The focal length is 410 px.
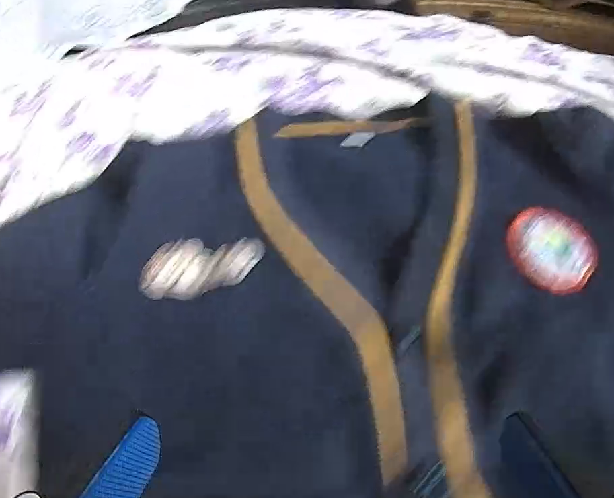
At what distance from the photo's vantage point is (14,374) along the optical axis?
0.164 meters

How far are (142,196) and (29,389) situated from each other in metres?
0.121

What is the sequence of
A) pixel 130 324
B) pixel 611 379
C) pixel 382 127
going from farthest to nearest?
1. pixel 382 127
2. pixel 130 324
3. pixel 611 379

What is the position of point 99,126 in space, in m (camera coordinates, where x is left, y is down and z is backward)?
(0.174, -0.108, -0.307)

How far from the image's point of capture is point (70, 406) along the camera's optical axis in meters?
0.154

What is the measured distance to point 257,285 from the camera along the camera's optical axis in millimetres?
188

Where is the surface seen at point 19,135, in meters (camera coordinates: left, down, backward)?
(0.286, -0.123, -0.329)

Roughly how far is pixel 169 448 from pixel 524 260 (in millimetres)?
181

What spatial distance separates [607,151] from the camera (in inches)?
8.26

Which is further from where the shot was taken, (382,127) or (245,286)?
(382,127)

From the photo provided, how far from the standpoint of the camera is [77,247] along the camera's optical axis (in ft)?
0.713

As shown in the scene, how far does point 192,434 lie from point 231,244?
9.9 cm

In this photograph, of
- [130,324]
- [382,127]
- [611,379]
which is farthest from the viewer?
[382,127]

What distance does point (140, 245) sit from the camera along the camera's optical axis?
8.29 inches

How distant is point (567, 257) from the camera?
0.590 feet

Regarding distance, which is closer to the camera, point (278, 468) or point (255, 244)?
point (278, 468)

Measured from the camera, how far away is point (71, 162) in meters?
0.276

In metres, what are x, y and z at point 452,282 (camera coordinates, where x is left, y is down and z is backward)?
(-0.067, 0.014, -0.181)

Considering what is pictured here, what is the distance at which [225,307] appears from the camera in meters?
0.183

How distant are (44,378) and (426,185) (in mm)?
232

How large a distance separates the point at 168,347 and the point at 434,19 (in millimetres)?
414

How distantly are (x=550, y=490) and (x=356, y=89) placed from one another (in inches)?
11.92

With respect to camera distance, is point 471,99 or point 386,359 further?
point 471,99
